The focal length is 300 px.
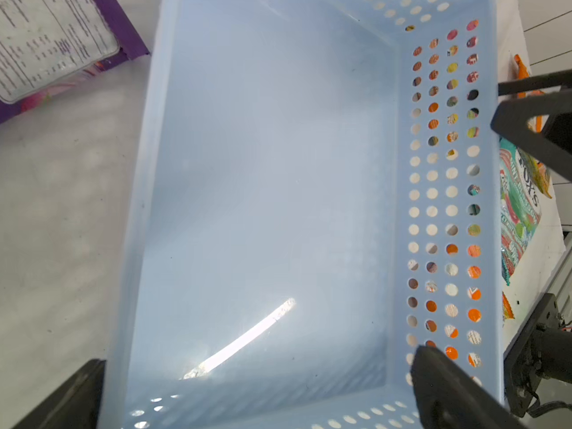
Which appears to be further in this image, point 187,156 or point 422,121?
point 422,121

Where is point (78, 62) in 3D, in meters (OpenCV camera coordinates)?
(-0.092, -0.064, 0.119)

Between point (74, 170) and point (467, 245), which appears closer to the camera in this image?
point (74, 170)

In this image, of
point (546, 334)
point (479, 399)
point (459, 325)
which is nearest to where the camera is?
point (479, 399)

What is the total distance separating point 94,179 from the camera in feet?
0.46

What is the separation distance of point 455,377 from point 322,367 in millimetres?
163

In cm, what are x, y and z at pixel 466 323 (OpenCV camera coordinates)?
(12.4, 7.1, 23.4)

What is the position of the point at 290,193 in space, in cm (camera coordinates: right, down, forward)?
(0.2, -1.4, 20.8)

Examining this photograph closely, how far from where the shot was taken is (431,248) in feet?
0.84

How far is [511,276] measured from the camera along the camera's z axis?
47.6cm

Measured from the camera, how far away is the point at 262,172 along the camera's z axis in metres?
0.19

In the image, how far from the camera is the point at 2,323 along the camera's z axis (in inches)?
4.64

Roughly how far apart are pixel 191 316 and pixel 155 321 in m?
0.02

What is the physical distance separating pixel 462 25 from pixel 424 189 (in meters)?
0.12

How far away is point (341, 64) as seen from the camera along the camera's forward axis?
0.24m

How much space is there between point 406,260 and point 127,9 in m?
0.26

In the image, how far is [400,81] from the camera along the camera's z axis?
10.93 inches

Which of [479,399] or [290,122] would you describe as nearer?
[479,399]

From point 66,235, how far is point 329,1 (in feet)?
0.78

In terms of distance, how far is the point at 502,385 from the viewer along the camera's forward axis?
224 mm

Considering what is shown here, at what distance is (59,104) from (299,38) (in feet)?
0.53

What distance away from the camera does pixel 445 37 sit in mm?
250

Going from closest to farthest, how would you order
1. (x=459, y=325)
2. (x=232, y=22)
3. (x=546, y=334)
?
(x=232, y=22), (x=459, y=325), (x=546, y=334)
